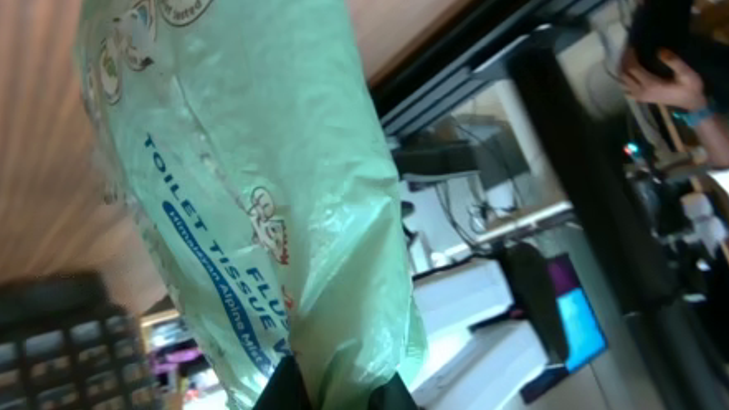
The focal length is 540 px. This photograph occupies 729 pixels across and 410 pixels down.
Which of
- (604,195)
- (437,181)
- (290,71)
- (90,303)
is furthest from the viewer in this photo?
(90,303)

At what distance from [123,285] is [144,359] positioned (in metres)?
0.145

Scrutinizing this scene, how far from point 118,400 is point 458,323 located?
0.997 ft

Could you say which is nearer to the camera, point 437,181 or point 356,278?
point 356,278

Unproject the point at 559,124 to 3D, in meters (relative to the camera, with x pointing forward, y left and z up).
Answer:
(0.262, -0.094, 0.039)

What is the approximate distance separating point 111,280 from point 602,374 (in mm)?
3779

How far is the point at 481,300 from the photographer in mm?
522

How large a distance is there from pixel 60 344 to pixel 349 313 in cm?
44.9

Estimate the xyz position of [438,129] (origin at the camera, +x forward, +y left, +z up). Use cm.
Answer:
(36.0, -4.9, 5.0)

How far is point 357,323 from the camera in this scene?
0.238 ft

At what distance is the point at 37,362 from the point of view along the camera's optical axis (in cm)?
41.7

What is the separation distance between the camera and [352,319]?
0.073 meters

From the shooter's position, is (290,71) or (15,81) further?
(15,81)

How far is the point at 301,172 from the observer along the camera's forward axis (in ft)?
0.240

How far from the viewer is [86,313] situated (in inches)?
17.97

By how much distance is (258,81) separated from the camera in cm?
7.4

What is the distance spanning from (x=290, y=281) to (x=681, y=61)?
1.107 meters

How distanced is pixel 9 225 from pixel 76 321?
6.75 inches

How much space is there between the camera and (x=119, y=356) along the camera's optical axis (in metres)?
0.461

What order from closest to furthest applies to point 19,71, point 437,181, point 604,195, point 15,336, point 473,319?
point 19,71, point 604,195, point 437,181, point 15,336, point 473,319

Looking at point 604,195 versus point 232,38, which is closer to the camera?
point 232,38

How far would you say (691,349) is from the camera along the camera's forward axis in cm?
23.5

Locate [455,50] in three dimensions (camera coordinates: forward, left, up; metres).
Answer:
(0.257, -0.043, 0.074)
